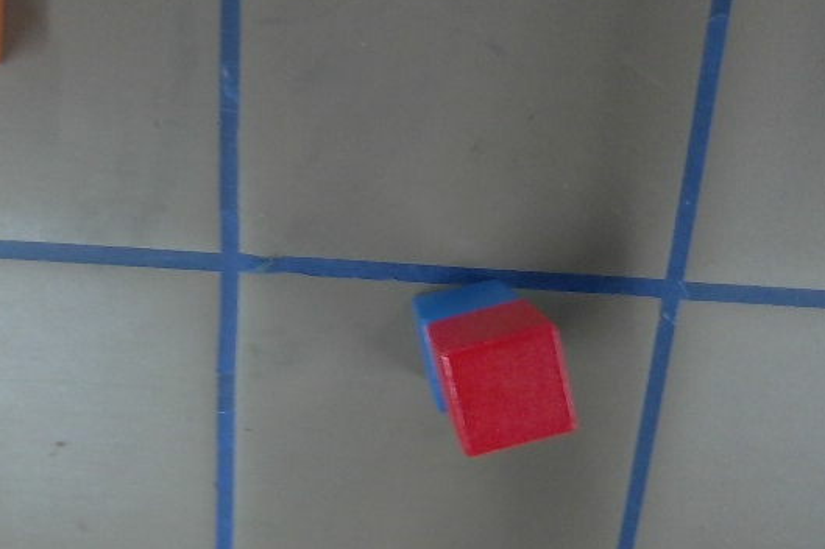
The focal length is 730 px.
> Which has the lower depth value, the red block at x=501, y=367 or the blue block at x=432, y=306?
the red block
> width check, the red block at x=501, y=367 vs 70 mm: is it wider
no
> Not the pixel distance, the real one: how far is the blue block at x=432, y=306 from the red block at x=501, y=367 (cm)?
approximately 6.9 cm
